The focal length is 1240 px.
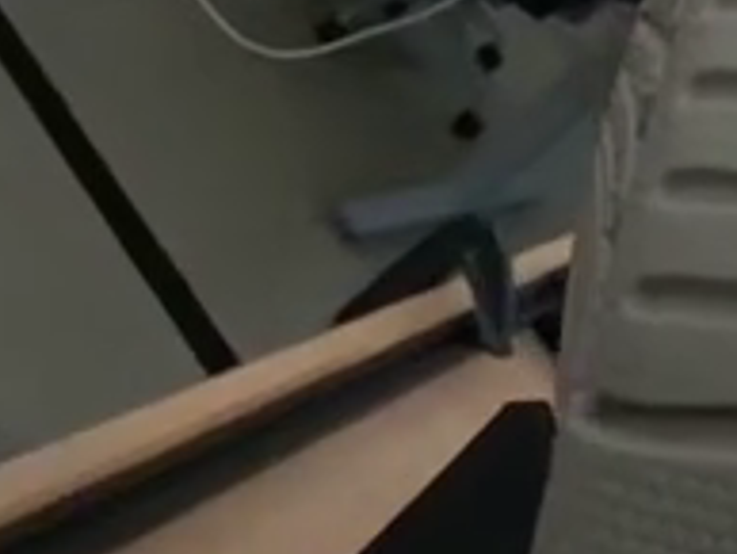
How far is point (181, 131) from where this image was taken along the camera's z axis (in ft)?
6.78

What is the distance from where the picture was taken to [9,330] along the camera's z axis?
1605 millimetres

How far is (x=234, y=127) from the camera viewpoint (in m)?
2.17

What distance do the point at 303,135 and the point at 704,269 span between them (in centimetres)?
225.5

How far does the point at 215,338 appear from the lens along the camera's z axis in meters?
1.83

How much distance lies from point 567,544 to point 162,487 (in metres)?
0.39

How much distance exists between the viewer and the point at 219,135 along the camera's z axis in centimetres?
213.8

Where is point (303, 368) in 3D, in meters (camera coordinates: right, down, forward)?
(-0.025, 0.038, 0.518)

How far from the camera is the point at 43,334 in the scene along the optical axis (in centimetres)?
163.7

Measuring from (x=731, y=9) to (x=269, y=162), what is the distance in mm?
2122

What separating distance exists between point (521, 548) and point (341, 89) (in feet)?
8.03

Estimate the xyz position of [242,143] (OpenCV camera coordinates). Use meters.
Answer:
(-0.208, -0.229, 2.165)

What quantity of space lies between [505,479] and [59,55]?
1984mm

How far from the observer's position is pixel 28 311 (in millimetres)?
1640

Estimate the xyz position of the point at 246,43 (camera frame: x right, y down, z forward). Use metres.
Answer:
(-0.220, -0.435, 2.355)

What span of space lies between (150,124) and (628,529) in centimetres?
201.2

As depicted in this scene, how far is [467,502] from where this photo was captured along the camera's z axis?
0.276ft

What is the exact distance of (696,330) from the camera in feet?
0.21
